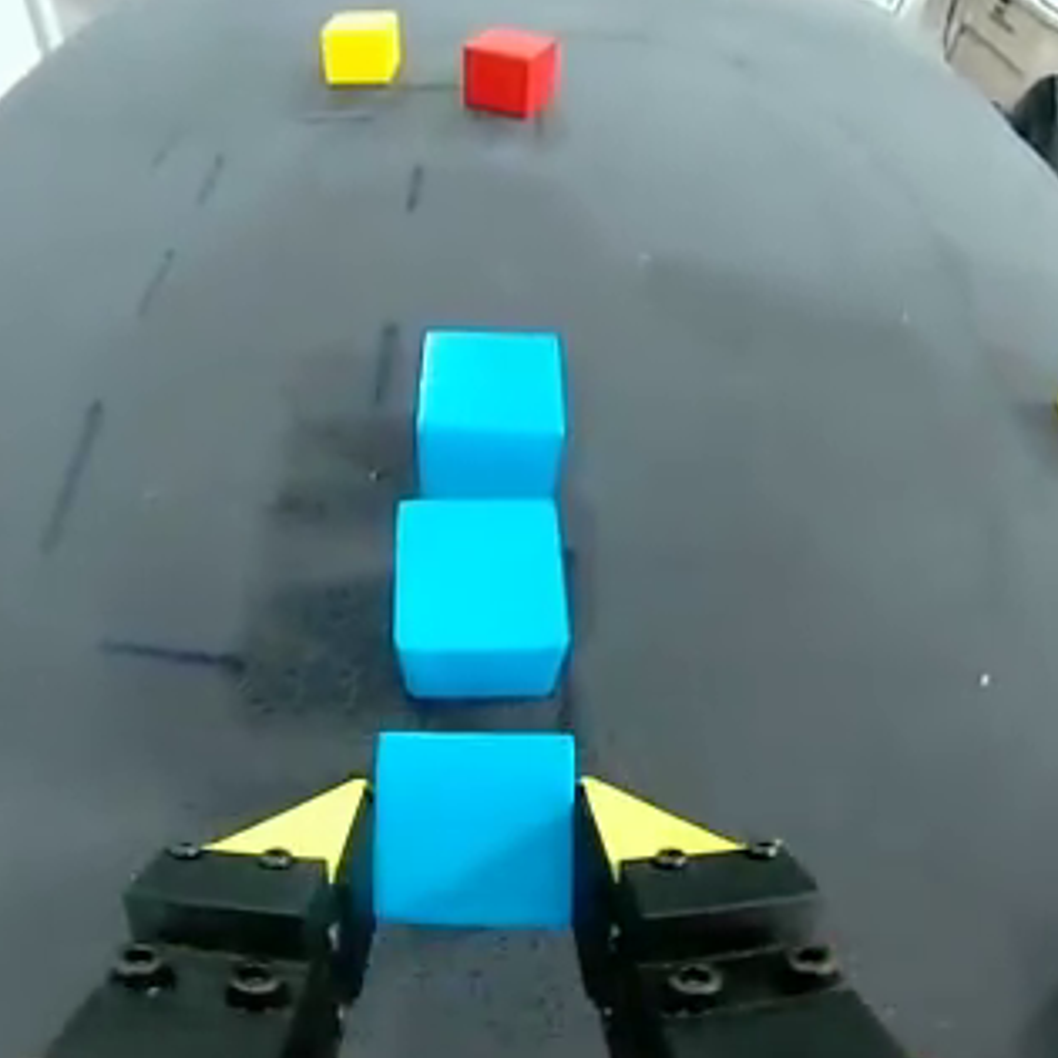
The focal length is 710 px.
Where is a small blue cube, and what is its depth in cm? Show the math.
Position in the image: (488, 387)
Edge pixels: (418, 414), (565, 414)
Size in pixels = 565 − 418 = 147 px
Real size ≈ 3.1 cm
Distance = focal length × real size ÷ size in pixels = 710 × 3.1 ÷ 147 = 15.0 cm
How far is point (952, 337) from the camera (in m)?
0.206
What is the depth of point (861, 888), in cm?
12.0
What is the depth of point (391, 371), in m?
0.191
